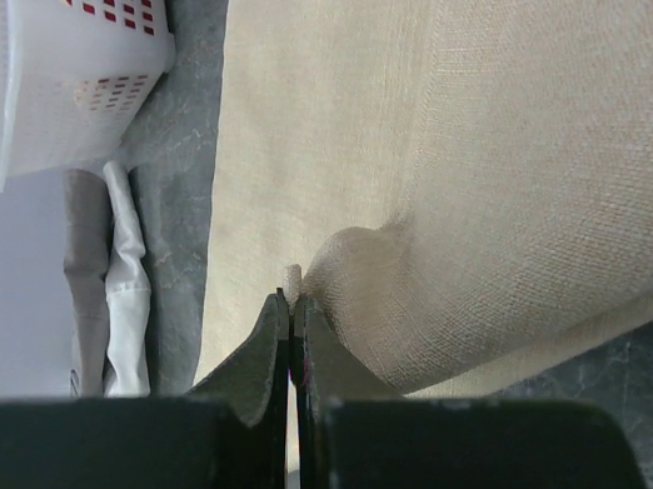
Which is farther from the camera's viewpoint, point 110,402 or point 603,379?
point 603,379

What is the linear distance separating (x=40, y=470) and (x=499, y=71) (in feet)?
0.459

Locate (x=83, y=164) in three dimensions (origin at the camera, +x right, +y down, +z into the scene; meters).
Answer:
(-0.265, -0.087, 0.517)

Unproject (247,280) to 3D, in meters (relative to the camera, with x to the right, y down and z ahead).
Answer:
(-0.043, 0.020, 0.264)

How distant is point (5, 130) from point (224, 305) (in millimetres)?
185

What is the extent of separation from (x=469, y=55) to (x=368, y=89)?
4.6cm

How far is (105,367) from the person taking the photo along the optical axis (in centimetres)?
39.8

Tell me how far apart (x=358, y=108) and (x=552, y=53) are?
77 millimetres

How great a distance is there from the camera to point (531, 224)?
0.126 m

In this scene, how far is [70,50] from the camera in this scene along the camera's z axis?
0.924 ft

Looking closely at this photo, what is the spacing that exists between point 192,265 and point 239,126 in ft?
0.378

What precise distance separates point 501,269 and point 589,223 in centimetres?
2.4

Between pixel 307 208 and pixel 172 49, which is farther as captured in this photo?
pixel 172 49

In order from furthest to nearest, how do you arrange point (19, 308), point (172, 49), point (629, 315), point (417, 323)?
point (19, 308), point (172, 49), point (417, 323), point (629, 315)

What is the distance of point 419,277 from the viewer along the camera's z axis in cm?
15.1

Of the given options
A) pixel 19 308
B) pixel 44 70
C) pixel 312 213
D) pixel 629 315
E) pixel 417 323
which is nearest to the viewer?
pixel 629 315

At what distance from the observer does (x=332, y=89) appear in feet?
0.653

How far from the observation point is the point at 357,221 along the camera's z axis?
190 millimetres

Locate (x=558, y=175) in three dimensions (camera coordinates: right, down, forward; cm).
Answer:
(5.7, -1.7, 12.3)

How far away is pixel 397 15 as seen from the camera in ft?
0.555

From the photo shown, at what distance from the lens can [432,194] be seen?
0.158m

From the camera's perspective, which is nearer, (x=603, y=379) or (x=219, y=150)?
(x=603, y=379)

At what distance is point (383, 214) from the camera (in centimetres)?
17.8
